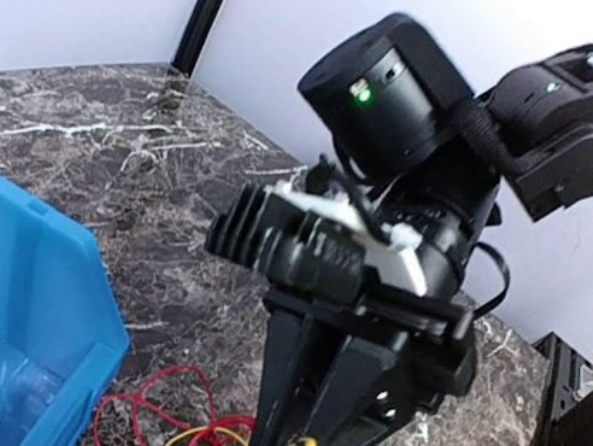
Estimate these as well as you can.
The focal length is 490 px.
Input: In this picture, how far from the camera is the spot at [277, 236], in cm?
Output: The spot at [277, 236] sits about 13.6 cm away.
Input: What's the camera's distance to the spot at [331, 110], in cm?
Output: Maybe 21.9 cm.
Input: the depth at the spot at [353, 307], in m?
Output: I'd say 0.196 m.
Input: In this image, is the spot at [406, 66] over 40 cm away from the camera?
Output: no
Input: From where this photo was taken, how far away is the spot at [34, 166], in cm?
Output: It's roughly 39.8 cm from the lens.
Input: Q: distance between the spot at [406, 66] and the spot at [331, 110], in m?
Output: About 0.040 m apart.
